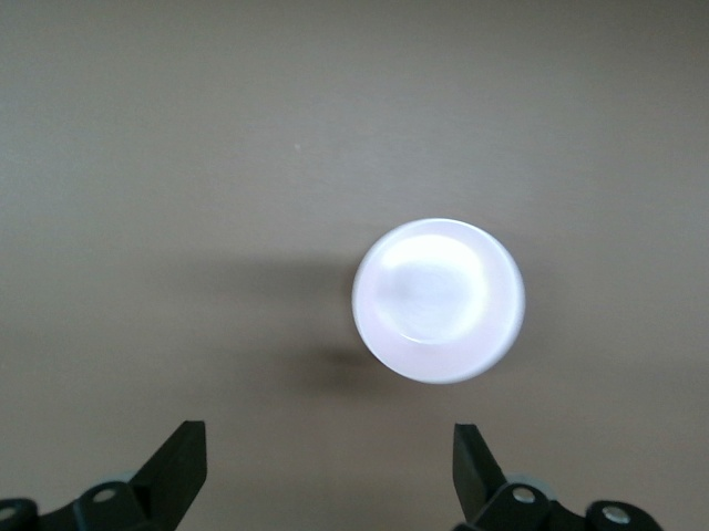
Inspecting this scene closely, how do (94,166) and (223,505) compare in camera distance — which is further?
(223,505)

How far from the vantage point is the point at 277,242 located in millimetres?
350

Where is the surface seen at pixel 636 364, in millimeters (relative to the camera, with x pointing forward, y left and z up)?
(353, -231, -78)

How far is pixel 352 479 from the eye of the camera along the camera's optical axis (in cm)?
37.1

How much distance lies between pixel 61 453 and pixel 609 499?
0.479 m

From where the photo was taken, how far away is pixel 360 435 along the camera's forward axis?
366 mm

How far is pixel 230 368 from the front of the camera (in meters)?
0.362

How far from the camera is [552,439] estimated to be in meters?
0.362

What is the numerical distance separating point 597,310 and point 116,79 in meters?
0.429

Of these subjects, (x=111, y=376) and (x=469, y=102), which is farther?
(x=111, y=376)

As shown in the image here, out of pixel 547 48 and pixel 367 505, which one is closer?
pixel 547 48

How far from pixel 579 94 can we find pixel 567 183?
0.068m

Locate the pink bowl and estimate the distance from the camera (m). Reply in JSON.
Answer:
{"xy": [438, 301], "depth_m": 0.352}

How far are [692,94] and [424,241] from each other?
0.233 m

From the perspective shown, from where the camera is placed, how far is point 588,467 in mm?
363

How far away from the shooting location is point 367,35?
32.9cm

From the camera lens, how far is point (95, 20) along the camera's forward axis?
1.092 ft

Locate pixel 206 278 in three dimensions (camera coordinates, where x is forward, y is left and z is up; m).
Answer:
(0.354, 0.125, -0.007)
